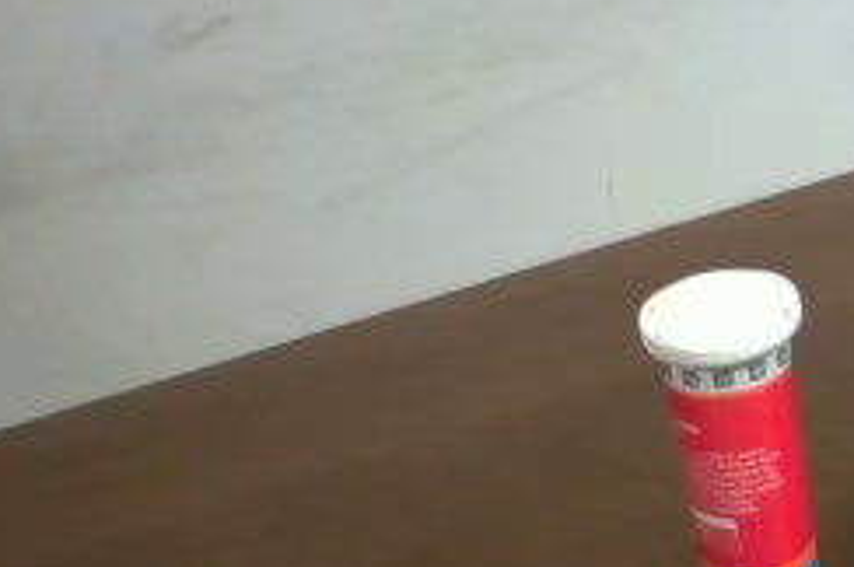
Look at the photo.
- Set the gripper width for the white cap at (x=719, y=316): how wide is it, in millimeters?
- 34 mm.
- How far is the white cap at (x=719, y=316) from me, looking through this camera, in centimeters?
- 24.0 cm.
